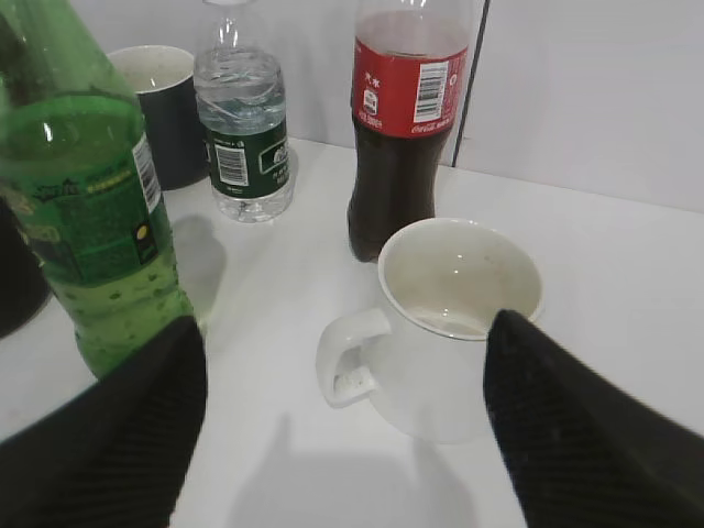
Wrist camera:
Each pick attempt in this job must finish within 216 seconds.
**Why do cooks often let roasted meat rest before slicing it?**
Resting helps the meat hold on to more of its juices when it is cut.

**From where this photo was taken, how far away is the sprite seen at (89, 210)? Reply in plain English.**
From the viewpoint of this photo, the sprite seen at (89, 210) is 219 millimetres away.

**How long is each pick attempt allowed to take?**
Each pick attempt may take up to 216 seconds.

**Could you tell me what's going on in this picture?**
Two dark gripper fingers reach in from the bottom toward a mug on a pale, shiny surface. Around it stand a green bottle, a clear bottle with a green label and a bottle of dark soda. A dark cup with a light interior sits at the back left.

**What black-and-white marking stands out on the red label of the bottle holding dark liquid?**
It has a barcode made of black lines on a white patch.

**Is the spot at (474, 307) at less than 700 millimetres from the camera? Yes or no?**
Yes

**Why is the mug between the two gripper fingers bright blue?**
It isn't blue; that mug is white.

